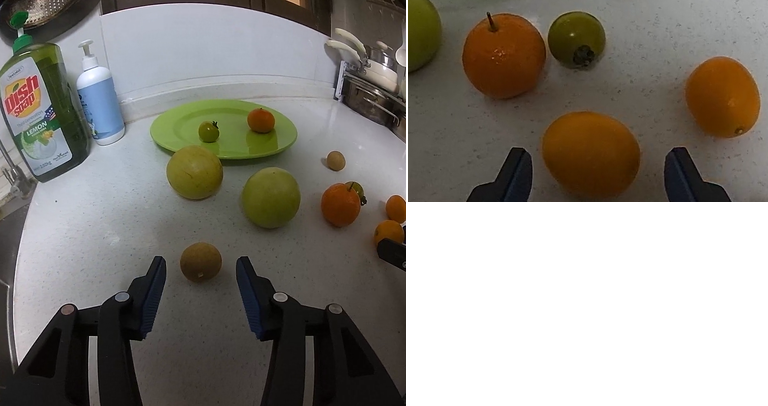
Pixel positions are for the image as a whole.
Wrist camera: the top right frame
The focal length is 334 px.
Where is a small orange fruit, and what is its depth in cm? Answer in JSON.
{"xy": [591, 153], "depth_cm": 11.3}
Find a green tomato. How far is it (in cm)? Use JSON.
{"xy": [577, 38], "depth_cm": 15.6}
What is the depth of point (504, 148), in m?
0.15
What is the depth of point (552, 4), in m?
0.20
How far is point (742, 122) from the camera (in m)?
0.12
